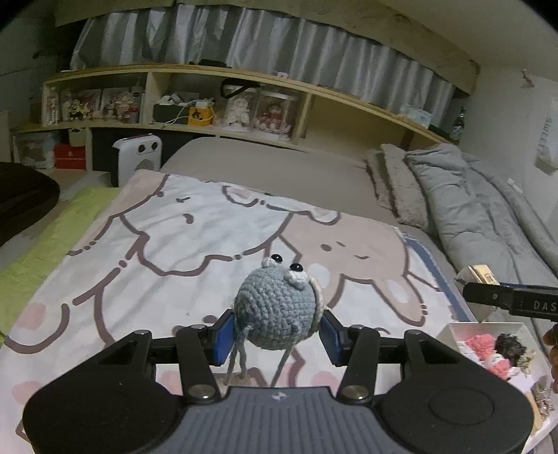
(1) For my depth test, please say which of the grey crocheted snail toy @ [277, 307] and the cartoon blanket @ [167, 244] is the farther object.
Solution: The cartoon blanket is the farther one.
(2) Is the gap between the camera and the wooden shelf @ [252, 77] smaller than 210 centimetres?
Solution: yes
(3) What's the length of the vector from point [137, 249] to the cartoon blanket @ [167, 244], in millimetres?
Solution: Close to 54 millimetres.
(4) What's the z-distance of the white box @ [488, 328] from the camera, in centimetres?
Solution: 38.2 centimetres or so.
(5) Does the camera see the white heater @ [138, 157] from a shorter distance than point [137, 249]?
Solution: no
